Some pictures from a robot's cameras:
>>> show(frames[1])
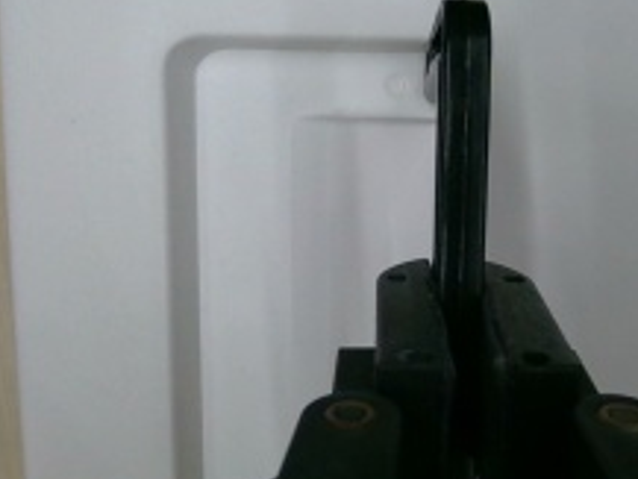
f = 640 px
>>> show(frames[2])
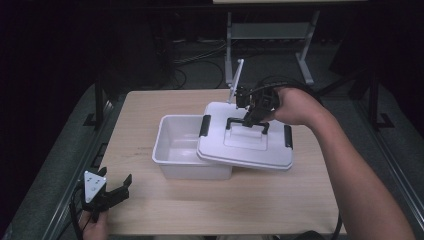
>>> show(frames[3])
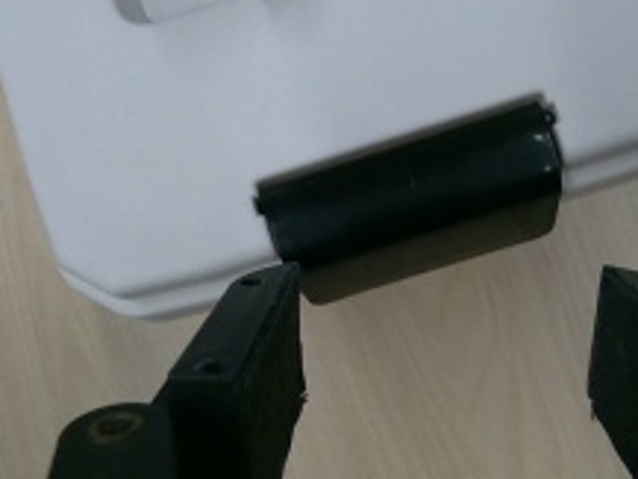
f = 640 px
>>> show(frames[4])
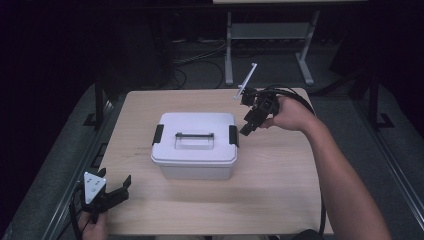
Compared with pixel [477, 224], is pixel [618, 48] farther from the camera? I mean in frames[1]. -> yes
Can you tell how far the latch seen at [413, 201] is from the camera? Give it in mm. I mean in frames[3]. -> 145
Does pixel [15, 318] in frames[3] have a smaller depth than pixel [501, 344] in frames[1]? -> no
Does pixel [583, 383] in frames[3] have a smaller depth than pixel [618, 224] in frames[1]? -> no
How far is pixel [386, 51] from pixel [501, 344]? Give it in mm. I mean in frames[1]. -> 91
